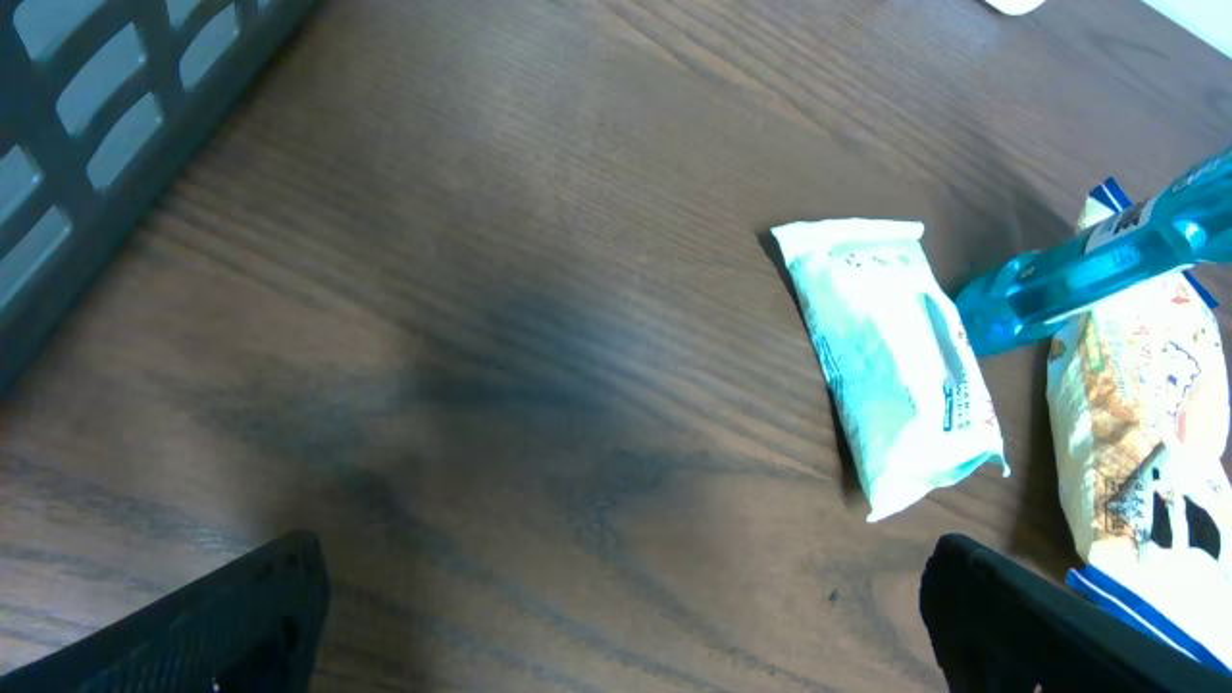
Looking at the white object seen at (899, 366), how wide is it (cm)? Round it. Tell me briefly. 6 centimetres wide.
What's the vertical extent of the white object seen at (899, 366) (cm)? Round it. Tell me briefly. I'd say 4 centimetres.
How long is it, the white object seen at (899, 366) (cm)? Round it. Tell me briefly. I'd put the white object seen at (899, 366) at 12 centimetres.
